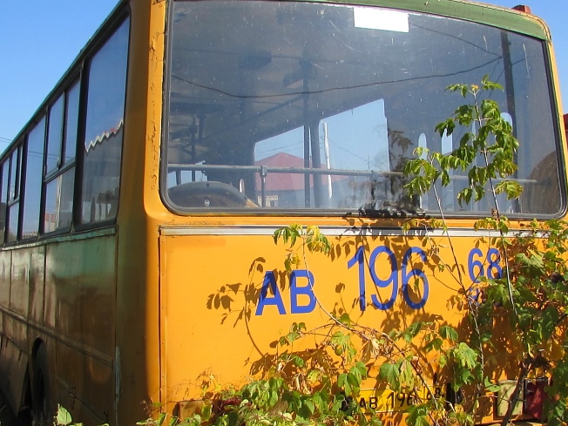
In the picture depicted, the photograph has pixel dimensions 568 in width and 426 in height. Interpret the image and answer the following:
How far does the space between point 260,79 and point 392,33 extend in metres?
0.78

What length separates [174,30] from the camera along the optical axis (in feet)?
11.3

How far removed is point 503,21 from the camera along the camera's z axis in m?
4.19

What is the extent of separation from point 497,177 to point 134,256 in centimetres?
183

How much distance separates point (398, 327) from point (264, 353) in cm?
68

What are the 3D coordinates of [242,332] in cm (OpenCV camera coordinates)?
(-18, 52, 323)

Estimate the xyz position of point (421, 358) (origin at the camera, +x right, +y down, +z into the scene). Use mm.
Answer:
(639, 679, 3459)

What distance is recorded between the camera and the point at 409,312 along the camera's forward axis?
3.54 m

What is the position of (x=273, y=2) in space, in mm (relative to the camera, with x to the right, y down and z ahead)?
(-54, -1027, 3628)

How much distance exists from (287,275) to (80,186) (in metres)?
1.81

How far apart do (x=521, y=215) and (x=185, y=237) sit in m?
1.87

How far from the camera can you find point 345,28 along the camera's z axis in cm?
375

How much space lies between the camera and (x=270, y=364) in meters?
3.25

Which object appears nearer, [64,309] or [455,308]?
[455,308]

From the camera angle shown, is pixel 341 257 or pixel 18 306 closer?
pixel 341 257

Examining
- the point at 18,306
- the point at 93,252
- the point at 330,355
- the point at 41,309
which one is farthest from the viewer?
the point at 18,306

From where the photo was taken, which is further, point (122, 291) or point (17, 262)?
point (17, 262)

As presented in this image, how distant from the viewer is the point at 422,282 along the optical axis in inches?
142

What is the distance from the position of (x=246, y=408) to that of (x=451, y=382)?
1.07m

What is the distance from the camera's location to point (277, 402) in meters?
3.02

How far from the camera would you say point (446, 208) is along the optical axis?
12.5 feet

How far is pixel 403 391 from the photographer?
3370 mm

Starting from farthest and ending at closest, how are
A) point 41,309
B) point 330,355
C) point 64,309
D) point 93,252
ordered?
point 41,309 > point 64,309 > point 93,252 > point 330,355
